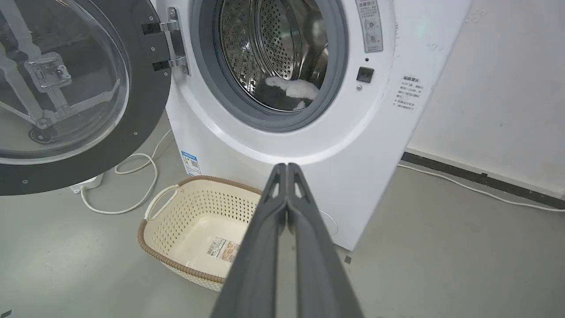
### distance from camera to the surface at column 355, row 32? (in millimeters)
~316 mm

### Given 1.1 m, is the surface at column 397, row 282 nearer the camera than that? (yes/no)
yes

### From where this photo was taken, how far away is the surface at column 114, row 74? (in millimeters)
~406 mm

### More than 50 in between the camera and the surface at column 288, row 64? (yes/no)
no

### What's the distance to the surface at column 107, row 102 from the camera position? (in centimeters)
~41.6 cm

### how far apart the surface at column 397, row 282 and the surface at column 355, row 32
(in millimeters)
~602 mm

